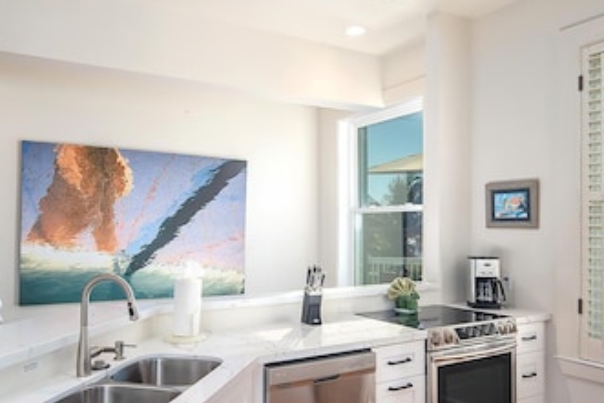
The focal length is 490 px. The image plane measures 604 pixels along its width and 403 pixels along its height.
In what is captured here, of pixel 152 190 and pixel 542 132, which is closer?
pixel 542 132

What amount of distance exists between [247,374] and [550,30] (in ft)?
9.13

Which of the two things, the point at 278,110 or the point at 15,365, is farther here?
the point at 278,110

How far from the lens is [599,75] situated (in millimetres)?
2898

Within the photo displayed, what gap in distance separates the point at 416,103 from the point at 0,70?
3.18 metres

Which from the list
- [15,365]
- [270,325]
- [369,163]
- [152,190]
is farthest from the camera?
[369,163]

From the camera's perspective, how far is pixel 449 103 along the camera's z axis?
11.6 feet

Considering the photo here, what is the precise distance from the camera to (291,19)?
11.1 ft

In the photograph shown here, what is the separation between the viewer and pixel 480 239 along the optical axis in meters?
3.52

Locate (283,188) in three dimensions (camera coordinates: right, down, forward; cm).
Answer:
(-18, -12, 477)

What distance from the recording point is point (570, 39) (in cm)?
304

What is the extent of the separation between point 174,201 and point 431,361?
2.46m

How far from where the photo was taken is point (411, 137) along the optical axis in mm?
4263

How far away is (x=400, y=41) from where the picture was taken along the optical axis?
394 cm

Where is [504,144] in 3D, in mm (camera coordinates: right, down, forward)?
(1367, -376, 3388)

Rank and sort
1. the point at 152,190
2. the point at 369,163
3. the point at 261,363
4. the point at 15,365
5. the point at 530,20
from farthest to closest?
the point at 369,163, the point at 152,190, the point at 530,20, the point at 261,363, the point at 15,365

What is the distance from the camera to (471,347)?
2.70 meters

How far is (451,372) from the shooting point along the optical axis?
104 inches

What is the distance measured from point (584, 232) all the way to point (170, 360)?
2425 millimetres

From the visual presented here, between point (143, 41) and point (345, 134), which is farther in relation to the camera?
point (345, 134)

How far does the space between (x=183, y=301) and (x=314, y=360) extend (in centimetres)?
67

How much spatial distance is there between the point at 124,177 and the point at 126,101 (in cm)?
62

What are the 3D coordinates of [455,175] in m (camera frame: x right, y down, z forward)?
(1.08, -0.17, 3.53)
